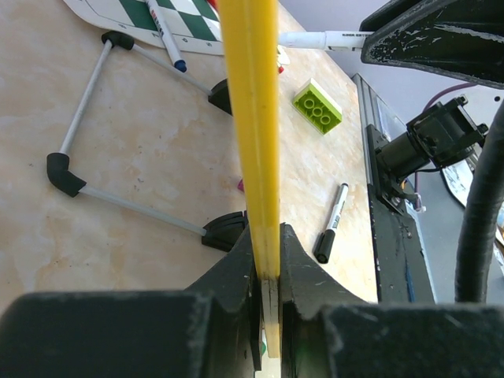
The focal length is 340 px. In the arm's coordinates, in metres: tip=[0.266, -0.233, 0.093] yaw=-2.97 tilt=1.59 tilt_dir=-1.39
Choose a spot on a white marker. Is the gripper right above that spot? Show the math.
White marker: at (336, 41)
Where the gripper would land: (175, 297)
Error right in the picture: about 0.003 m
Error up in the picture: about 0.098 m
Picture right, in the arm's axes = (cos(yaw), sin(yaw)) = (cos(-2.97), sin(-2.97)) = (-0.985, -0.171)
Picture up, in the arm's axes = (-sin(yaw), cos(yaw)) = (0.171, -0.985)
Move = error right * picture right + error up * picture up = 0.003 * (-0.985, -0.171) + 0.098 * (0.171, -0.985) = (0.014, -0.097) m
New position = tip + move = (0.266, -0.233) + (0.014, -0.097) = (0.280, -0.330) m
Distance to move = sqrt(0.014^2 + (-0.097)^2) = 0.098 m
Lined up (within 0.02 m)? 0.098 >= 0.02, so no
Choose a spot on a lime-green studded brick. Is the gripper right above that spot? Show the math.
Lime-green studded brick: at (313, 102)
Where the gripper would land: (175, 297)
Error right in the picture: about 0.137 m
Error up in the picture: about 0.308 m
Picture right, in the arm's axes = (cos(yaw), sin(yaw)) = (cos(-2.97), sin(-2.97)) = (-0.985, -0.171)
Picture up, in the arm's axes = (-sin(yaw), cos(yaw)) = (0.171, -0.985)
Move = error right * picture right + error up * picture up = 0.137 * (-0.985, -0.171) + 0.308 * (0.171, -0.985) = (-0.082, -0.327) m
New position = tip + move = (0.266, -0.233) + (-0.082, -0.327) = (0.184, -0.560) m
Distance to move = sqrt((-0.082)^2 + (-0.327)^2) = 0.337 m
Lined up (within 0.02 m)? 0.337 >= 0.02, so no
